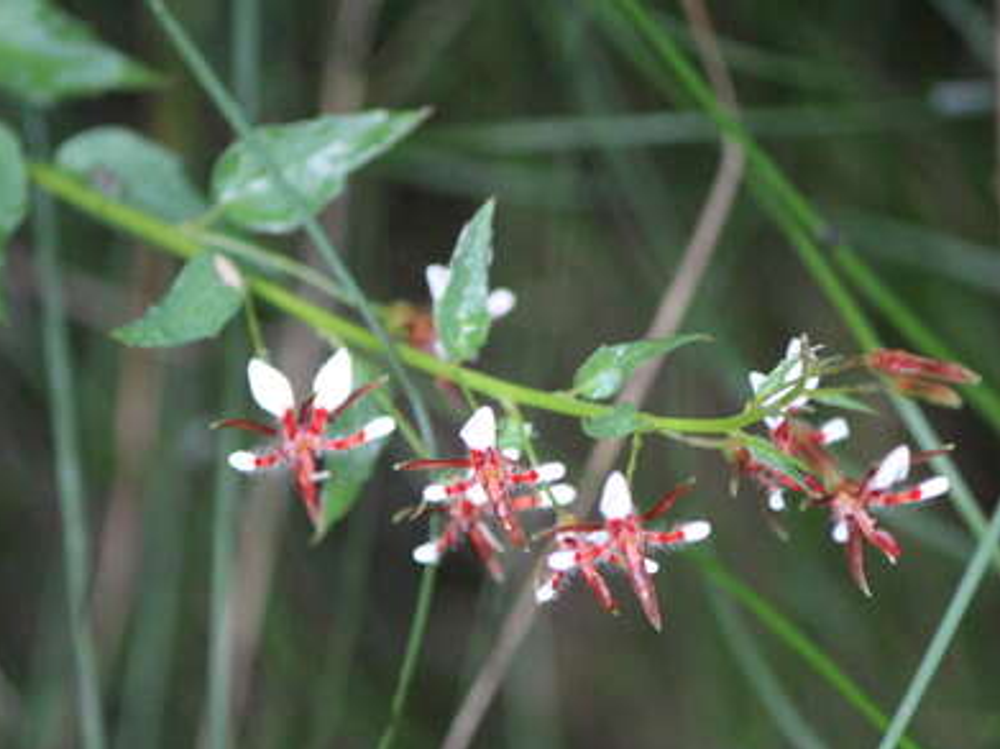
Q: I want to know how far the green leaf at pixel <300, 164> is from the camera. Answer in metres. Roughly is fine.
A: 0.23 metres
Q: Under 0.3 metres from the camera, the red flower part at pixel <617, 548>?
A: yes
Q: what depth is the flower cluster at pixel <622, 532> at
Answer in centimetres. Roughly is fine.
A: 20 centimetres
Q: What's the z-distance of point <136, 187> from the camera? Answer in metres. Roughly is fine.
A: 0.24 metres
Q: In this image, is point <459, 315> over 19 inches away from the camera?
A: no
